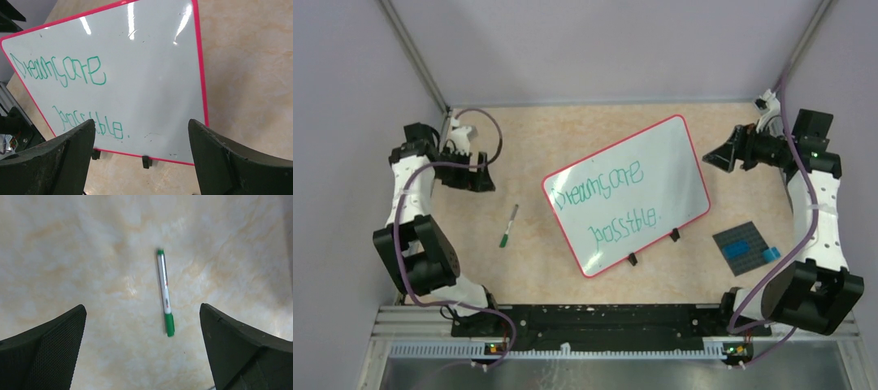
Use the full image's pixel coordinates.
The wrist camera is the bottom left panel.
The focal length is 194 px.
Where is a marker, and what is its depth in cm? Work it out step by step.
Location: (164, 292)
Edges: (160, 248), (171, 336)
Size in the image = sqrt((171 - 160)^2 + (336 - 248)^2) = 89 px
Actual size ≈ 14.5 cm
Distance from the camera = focal length * actual size / size in the image = 194 * 14.5 / 89 = 31.6 cm
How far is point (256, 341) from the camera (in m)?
0.08
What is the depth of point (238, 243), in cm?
31.7
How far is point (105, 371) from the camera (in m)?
0.31
